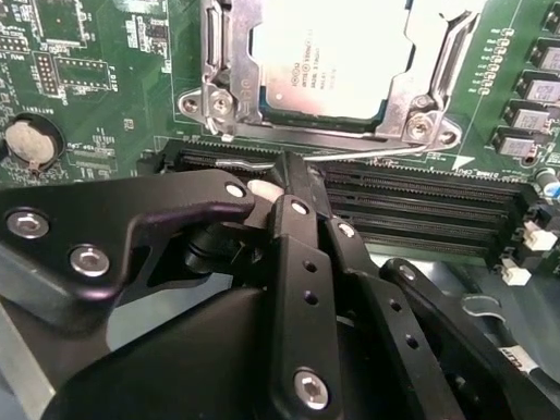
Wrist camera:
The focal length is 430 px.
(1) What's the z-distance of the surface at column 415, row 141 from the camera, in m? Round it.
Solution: It's roughly 0.16 m from the lens.
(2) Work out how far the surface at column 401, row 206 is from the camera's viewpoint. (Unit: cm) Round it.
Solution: Close to 18 cm.
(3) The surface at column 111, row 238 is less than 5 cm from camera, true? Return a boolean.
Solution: False
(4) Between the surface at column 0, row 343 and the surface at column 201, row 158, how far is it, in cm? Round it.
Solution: Estimated: 11 cm.
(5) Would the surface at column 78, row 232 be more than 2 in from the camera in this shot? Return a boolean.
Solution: True
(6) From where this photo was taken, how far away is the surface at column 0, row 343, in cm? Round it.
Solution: That's 7 cm.
